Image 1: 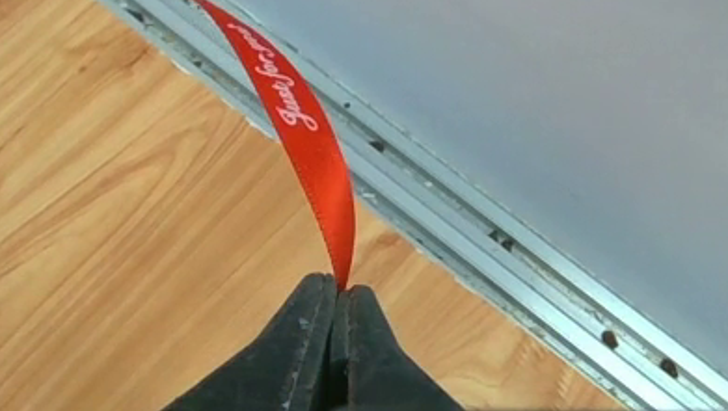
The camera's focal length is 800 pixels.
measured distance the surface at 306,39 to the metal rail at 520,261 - 173 mm
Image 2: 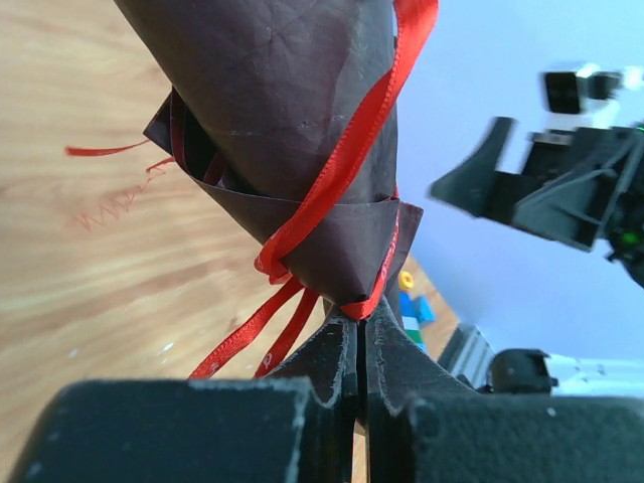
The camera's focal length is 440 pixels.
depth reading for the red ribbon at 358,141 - 86 mm
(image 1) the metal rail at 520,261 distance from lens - 430 mm
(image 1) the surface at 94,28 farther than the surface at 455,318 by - 58 mm
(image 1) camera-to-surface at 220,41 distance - 456 mm
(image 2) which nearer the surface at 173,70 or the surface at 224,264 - the surface at 173,70
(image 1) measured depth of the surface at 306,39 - 458 mm
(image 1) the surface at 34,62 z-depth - 416 mm
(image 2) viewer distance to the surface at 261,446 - 31 mm
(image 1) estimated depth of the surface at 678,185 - 323 mm
